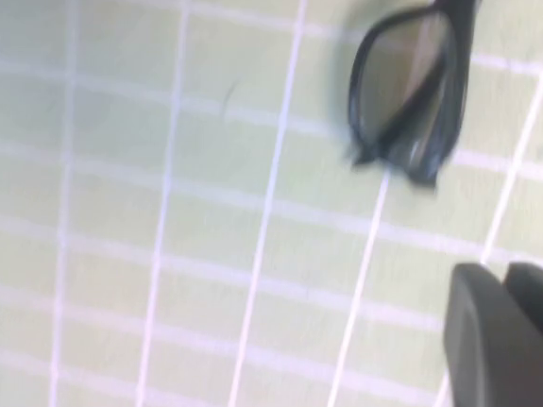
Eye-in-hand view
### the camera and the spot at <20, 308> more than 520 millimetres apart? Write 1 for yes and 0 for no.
0

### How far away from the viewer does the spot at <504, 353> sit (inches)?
3.2

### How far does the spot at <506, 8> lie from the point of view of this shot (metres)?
0.215

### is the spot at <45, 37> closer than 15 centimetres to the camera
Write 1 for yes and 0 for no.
0

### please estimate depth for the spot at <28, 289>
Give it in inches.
11.9

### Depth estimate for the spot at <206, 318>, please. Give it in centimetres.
28.7

